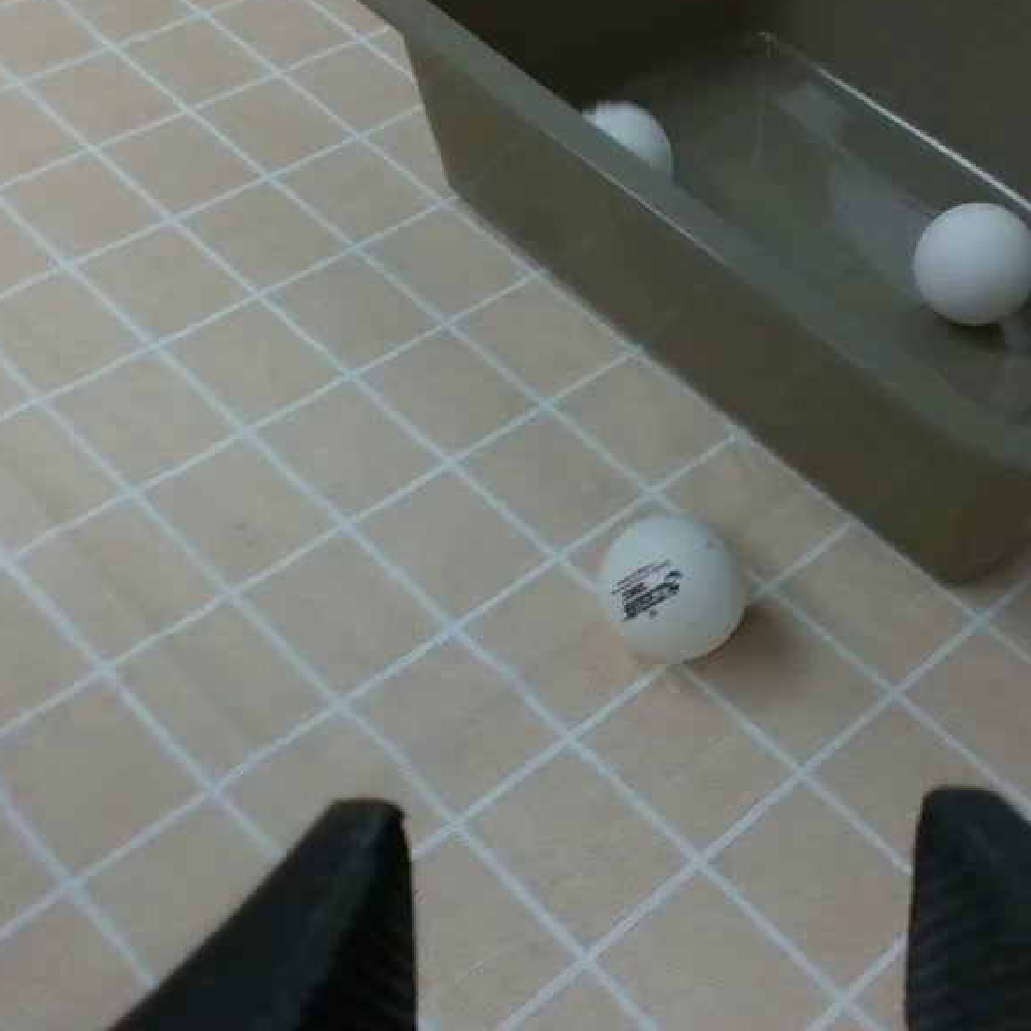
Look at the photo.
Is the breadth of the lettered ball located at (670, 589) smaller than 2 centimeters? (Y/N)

N.

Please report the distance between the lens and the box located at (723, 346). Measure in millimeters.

Estimated at 476 millimeters.

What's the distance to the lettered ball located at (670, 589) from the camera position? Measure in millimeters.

The camera is 421 millimeters from the lettered ball located at (670, 589).

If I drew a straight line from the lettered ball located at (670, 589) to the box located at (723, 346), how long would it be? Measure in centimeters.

Straight line: 9.0 centimeters.

